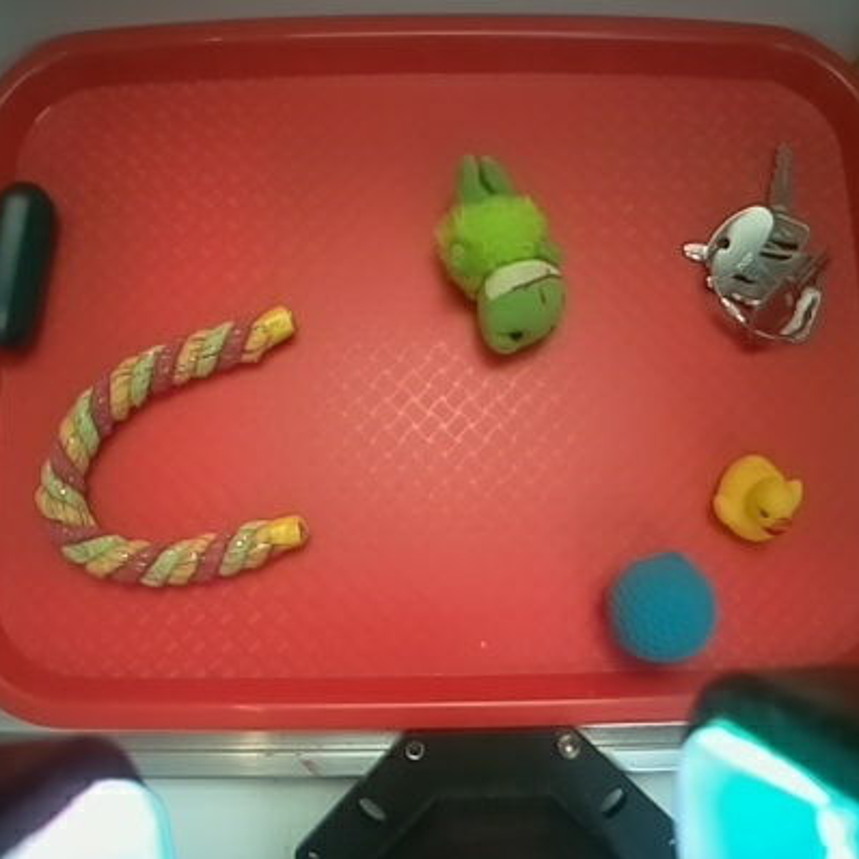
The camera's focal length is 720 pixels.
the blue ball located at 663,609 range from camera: 27.0 cm
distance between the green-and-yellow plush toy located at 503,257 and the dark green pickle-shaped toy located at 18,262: 19.8 cm
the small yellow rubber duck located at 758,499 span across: 3.2 cm
